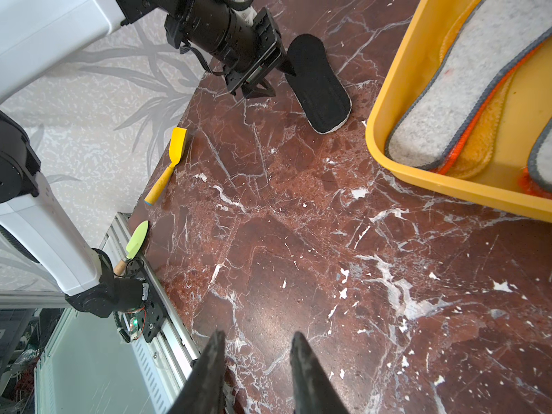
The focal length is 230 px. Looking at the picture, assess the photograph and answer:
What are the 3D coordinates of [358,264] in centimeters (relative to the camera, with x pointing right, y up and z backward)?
(10.0, -6.7, -30.0)

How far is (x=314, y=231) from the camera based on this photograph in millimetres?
341

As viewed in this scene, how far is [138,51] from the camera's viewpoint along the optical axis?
0.581 meters

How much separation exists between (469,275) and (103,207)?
82.8cm

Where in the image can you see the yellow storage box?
[468,194]

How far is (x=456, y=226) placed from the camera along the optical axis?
26.4 centimetres

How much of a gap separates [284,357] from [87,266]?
1.094 ft

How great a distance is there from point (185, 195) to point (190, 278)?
0.604ft

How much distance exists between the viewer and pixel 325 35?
1.439 ft

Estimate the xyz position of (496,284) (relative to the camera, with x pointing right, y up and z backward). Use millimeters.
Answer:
(203, -67, -236)

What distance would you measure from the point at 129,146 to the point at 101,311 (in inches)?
17.28

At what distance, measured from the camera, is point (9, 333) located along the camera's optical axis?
150.6 centimetres

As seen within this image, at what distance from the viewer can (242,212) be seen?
0.422 metres

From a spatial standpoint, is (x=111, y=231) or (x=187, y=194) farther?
(x=111, y=231)

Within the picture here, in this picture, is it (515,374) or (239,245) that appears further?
(239,245)

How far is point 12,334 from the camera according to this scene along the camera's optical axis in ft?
5.016

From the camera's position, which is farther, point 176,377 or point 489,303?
point 176,377

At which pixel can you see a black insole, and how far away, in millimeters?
(321, 86), 397 millimeters

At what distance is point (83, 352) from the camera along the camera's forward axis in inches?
22.56
